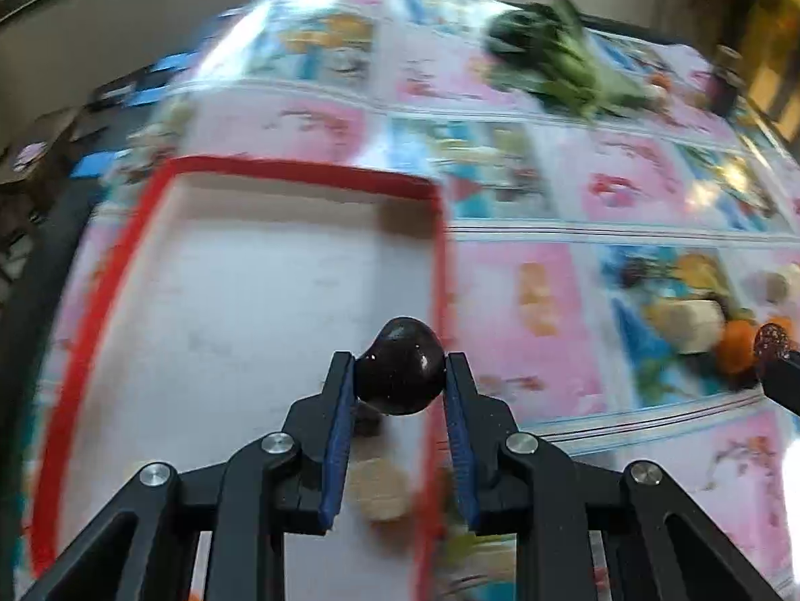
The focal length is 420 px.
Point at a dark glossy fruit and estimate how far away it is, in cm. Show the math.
Location: (400, 375)
Edge pixels: (372, 407), (435, 333)
Size in pixels = √((435 - 372)² + (407 - 333)²) = 97 px
Actual size ≈ 2.8 cm
Depth = focal length × actual size / size in pixels = 420 × 2.8 / 97 = 12.1 cm
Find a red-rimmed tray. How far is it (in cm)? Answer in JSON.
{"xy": [295, 169], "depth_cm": 27.4}
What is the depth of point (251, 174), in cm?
27.8
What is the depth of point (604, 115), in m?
0.388
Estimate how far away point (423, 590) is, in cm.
13.7
